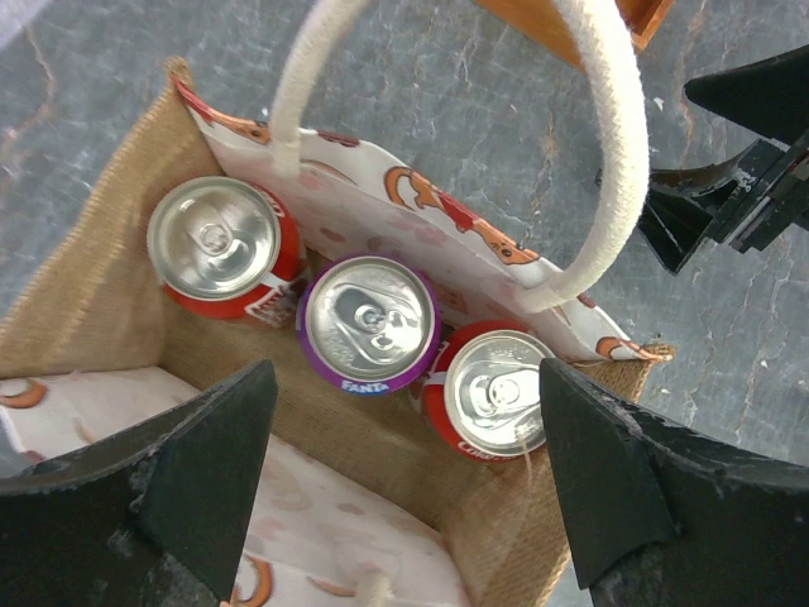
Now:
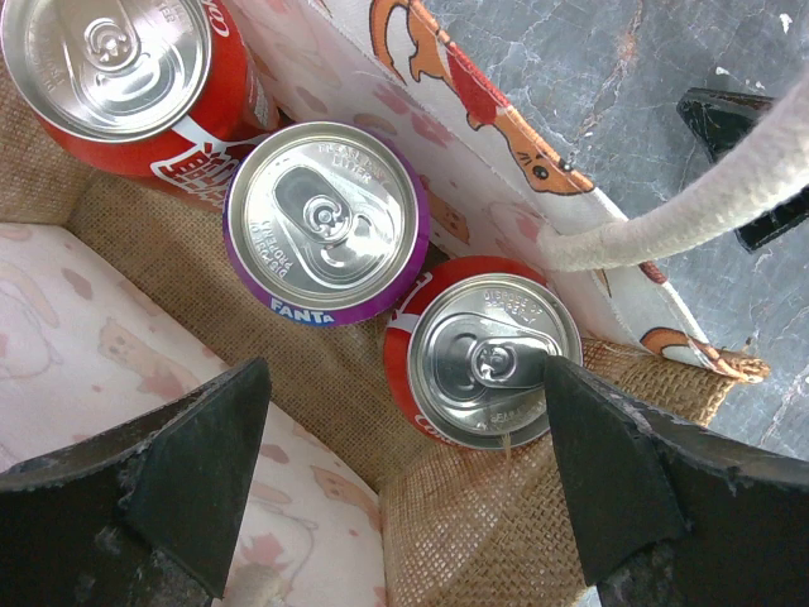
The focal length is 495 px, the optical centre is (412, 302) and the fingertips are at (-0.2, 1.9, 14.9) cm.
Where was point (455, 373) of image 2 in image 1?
[479, 407]
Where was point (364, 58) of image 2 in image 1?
[382, 203]
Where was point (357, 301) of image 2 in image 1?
[402, 370]
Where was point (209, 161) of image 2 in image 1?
[280, 296]
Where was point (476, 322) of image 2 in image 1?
[486, 367]
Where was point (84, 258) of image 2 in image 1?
[180, 385]
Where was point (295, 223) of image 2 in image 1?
[351, 326]
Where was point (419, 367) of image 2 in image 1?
[454, 407]
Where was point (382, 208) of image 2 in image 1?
[406, 304]
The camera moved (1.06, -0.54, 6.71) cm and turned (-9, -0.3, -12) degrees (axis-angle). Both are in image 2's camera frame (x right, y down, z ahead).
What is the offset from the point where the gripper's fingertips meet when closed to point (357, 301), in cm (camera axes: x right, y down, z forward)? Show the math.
In image 1: (402, 370)
Lens distortion: small
Corrected for the turn = (402, 370) rotated by (9, 0.3, 12) degrees = (399, 289)
Shift in x = 399 - 357 = 42 px
Pixels from centre = 399 - 412 = -13 px
Depth = (focal length × move right - pixels from centre × move ahead) / shift = (495 × 1.06 - (-13) × 6.71) / 42 = (524.7 - (-87.23)) / 42 = 611.93 / 42 = 14.6 cm
Right of the camera = (x - centre x) × depth / focal length = (357 - 412) × 14.6 / 495 = -1.6 cm
Down from the camera = (y - centre y) × depth / focal length = (301 - 302) × 14.6 / 495 = 0.0 cm
Offset = (right, down, depth) - fingertips = (-1.6, 0.0, 14.6) - (-0.2, 1.9, 14.9) = (-1.4, -1.9, -0.3) cm
Is that point where the fingertips would close? maybe
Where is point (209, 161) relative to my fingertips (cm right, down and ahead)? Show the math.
In image 1: (280, 296)
Lens distortion: small
Corrected for the turn = (280, 296) rotated by (9, 0.3, 12) degrees = (293, 190)
Shift in x = 293 - 209 = 84 px
Pixels from centre = 293 - 412 = -119 px
Depth = (focal length × move right - pixels from centre × move ahead) / shift = (495 × 1.06 - (-119) × 6.71) / 84 = (524.7 - (-798.49)) / 84 = 1323.19 / 84 = 15.8 cm
Right of the camera = (x - centre x) × depth / focal length = (209 - 412) × 15.8 / 495 = -6.5 cm
Down from the camera = (y - centre y) × depth / focal length = (161 - 302) × 15.8 / 495 = -4.5 cm
Offset = (right, down, depth) - fingertips = (-6.5, -4.5, 15.8) - (-0.2, 1.9, 14.9) = (-6.3, -6.4, 0.9) cm
Is that point where the fingertips would close? no
